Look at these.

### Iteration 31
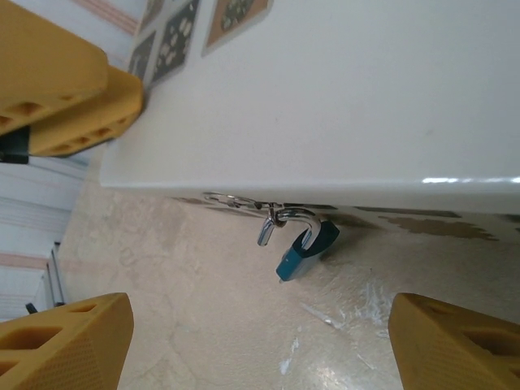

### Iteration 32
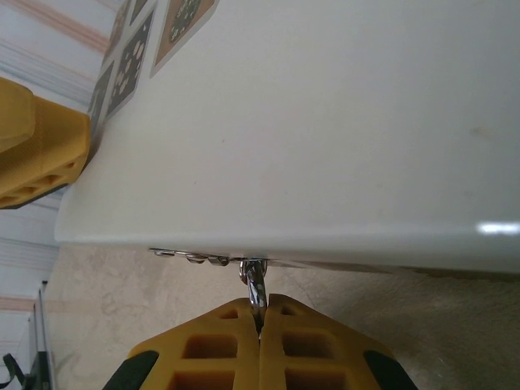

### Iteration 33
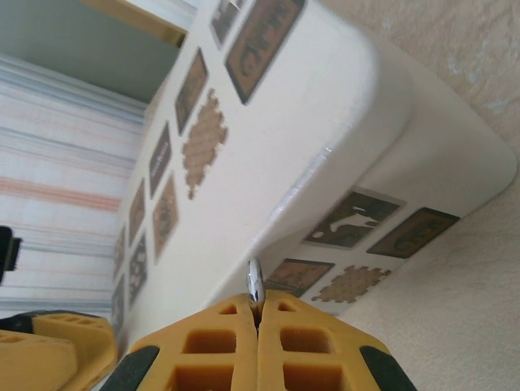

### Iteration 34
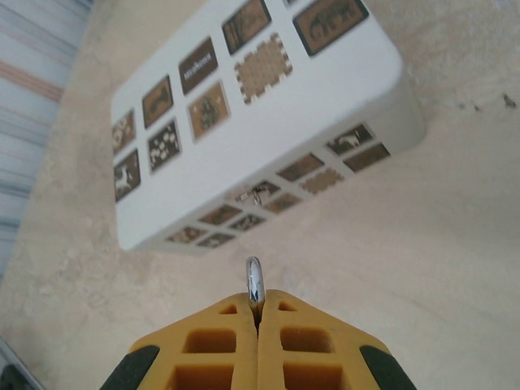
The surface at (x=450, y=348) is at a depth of 7.3 inches.
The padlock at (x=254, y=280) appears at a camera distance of 3.4 inches.
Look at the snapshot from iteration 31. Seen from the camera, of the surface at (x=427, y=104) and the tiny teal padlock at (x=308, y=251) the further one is the tiny teal padlock at (x=308, y=251).
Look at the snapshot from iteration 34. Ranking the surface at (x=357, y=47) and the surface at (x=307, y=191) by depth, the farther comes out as the surface at (x=307, y=191).
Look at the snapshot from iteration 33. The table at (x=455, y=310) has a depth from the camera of 4.8 inches.
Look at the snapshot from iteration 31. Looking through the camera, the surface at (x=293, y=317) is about 6.2 inches away.
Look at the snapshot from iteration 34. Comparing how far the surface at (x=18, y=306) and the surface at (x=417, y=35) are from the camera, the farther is the surface at (x=18, y=306).
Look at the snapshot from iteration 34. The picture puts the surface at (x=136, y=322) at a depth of 14.0 inches.
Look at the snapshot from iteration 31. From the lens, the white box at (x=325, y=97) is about 2.5 inches away.
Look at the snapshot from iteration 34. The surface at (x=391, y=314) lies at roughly 8.2 inches from the camera.
